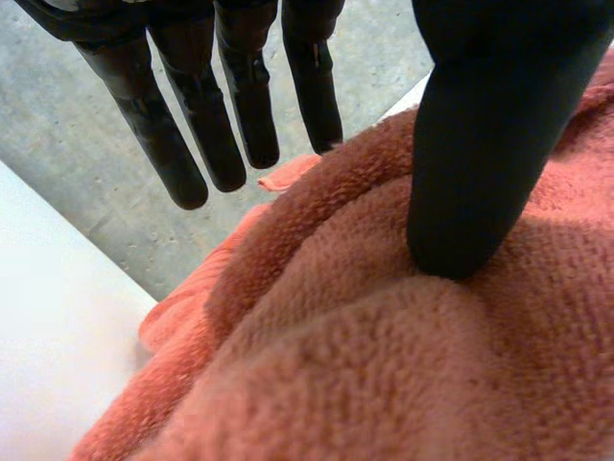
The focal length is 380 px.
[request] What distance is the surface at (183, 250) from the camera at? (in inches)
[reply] 18.7 in
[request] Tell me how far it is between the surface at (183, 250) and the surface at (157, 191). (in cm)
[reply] 7.9 cm
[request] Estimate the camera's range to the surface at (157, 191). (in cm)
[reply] 45.8 cm
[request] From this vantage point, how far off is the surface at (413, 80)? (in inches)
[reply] 20.5 in
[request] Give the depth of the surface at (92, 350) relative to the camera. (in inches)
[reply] 11.0 in
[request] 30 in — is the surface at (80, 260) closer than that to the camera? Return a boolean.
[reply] true
